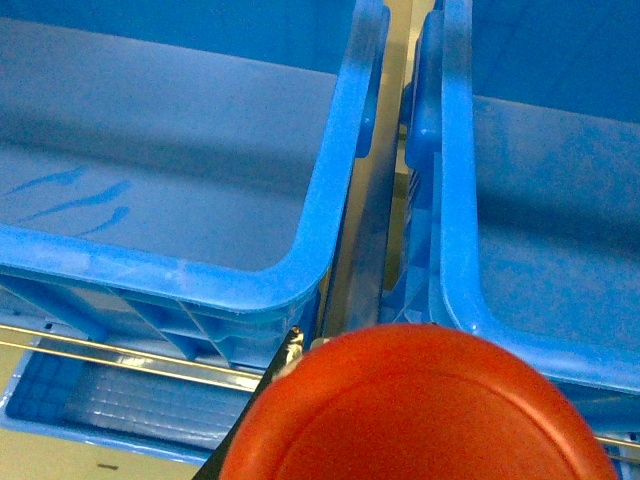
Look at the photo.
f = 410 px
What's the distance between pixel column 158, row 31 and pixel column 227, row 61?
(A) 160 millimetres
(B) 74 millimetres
(B) 74 millimetres
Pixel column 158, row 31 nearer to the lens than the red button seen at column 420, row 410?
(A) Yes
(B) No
(B) No
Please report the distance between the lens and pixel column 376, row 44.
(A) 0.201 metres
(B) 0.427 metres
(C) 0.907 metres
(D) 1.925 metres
(A) 0.201 metres
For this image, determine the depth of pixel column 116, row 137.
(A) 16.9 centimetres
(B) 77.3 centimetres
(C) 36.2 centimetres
(C) 36.2 centimetres
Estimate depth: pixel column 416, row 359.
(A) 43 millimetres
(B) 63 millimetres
(B) 63 millimetres
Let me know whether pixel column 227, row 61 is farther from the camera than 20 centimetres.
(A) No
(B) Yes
(B) Yes
